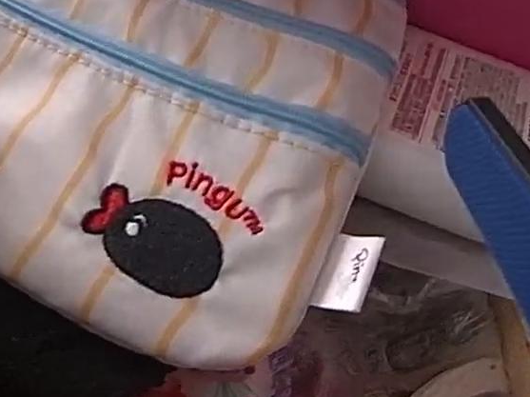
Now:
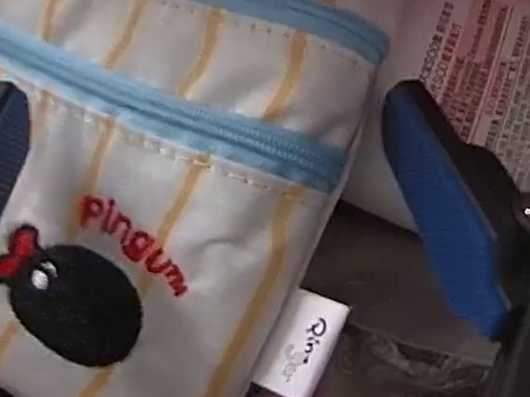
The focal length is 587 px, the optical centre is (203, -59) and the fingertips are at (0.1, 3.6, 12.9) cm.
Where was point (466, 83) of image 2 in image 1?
[418, 89]
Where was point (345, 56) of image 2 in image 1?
[369, 72]
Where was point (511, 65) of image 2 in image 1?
[449, 83]
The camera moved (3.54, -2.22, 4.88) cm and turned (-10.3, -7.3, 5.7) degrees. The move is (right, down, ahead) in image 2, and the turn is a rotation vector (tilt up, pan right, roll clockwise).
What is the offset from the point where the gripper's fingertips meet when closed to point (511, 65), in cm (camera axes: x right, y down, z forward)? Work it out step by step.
Same point in image 1: (449, 83)
Lens distortion: large, but it mostly cancels out here
Corrected for the turn = (449, 83) rotated by (10.3, 7.3, -5.7) degrees = (544, -49)
Parallax in y = -49 - 65 = -114 px
Pixels from centre = -49 - (-59) = 10 px
Depth = (focal length * move down - pixels from centre * move ahead) / parallax = (587 * (-2.22) - 10 * 4.88) / (-114) = (-1303.14 - 48.8) / (-114) = -1351.94 / (-114) = 11.9 cm
Right of the camera: about 7.1 cm
Down from the camera: about 2.8 cm
From the fingertips = (right, down, depth) - fingertips = (7.1, 2.8, 11.9) - (0.1, 3.6, 12.9) = (7.0, -0.8, -1.0) cm
Between the fingers? no
